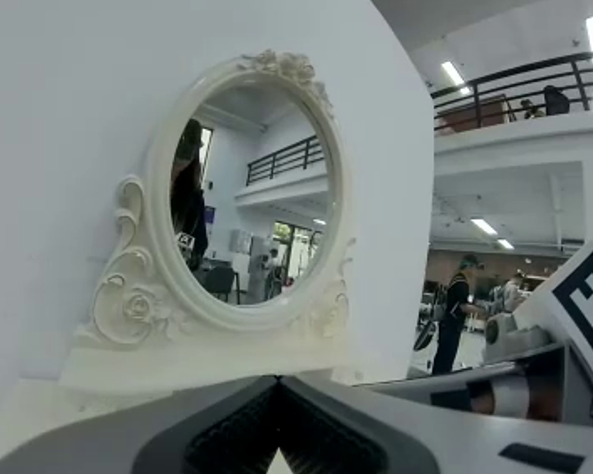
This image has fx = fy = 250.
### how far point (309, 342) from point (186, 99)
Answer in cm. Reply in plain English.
Measured point to point, point (309, 342) and point (186, 99) are 65.5 centimeters apart.

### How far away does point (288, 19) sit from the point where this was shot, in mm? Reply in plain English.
Point (288, 19) sits 640 millimeters from the camera.

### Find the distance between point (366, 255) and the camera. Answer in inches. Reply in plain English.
The depth of point (366, 255) is 31.3 inches.

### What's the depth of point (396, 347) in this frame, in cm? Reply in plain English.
The z-distance from the camera to point (396, 347) is 96.3 centimeters.

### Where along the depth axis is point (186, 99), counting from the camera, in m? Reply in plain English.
The estimated depth of point (186, 99) from the camera is 0.443 meters.

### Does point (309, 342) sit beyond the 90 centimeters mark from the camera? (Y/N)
N

